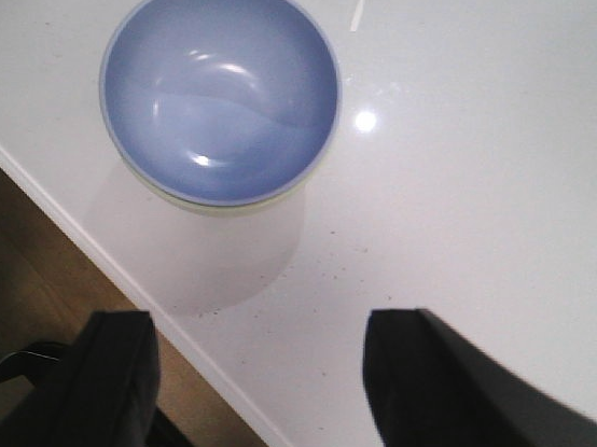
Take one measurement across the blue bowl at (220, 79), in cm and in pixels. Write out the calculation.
Physical span: about 13.4 cm
Edge pixels: (101, 92), (337, 92)
Span in pixels = 337 - 101 = 236 px
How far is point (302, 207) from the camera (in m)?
0.353
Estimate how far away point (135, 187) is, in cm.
35.8
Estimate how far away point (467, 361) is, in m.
0.088
